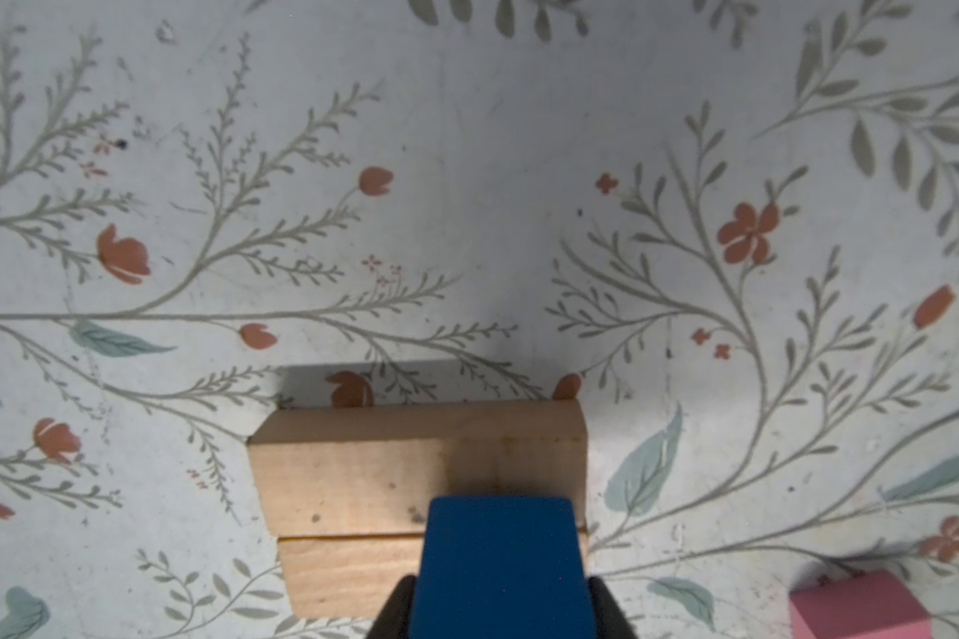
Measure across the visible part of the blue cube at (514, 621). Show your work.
Actual size ~ 3.0 cm
Opposite edges: (411, 621), (594, 621)
Size in the image = 594 - 411 = 183 px
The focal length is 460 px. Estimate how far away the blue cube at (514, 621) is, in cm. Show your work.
Distance from the camera = focal length * actual size / size in the image = 460 * 3.0 / 183 = 7.5 cm
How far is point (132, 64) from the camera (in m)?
0.09
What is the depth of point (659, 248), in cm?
10.0
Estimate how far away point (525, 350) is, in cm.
10.8
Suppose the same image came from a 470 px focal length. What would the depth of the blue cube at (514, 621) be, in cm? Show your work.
Distance from the camera = focal length * actual size / size in the image = 470 * 3.0 / 183 = 7.7 cm
